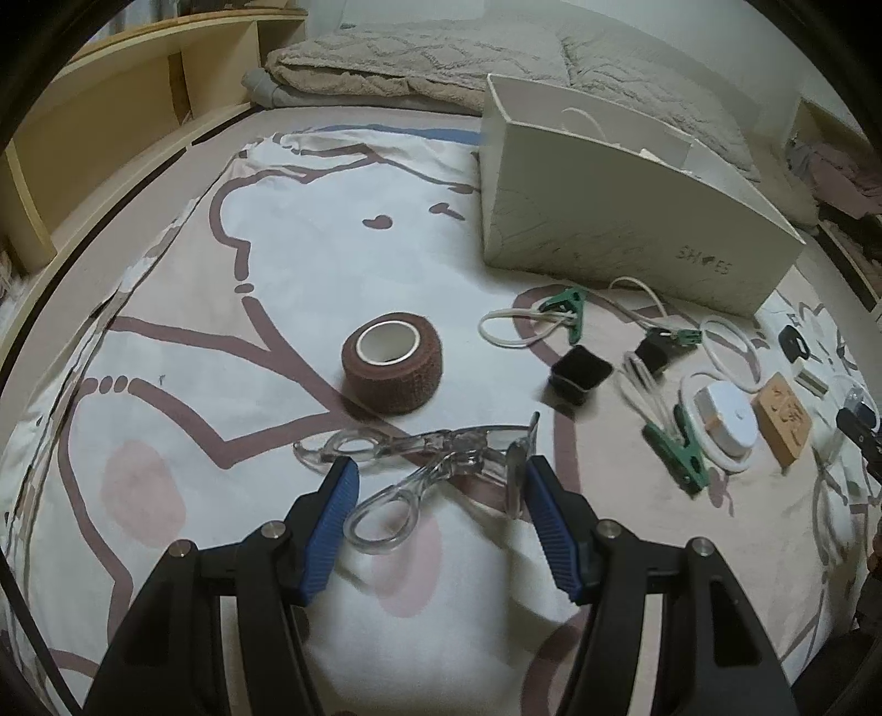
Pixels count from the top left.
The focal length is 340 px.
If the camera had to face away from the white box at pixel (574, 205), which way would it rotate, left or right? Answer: Left.
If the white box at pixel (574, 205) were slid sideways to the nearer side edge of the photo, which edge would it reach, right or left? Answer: Right.
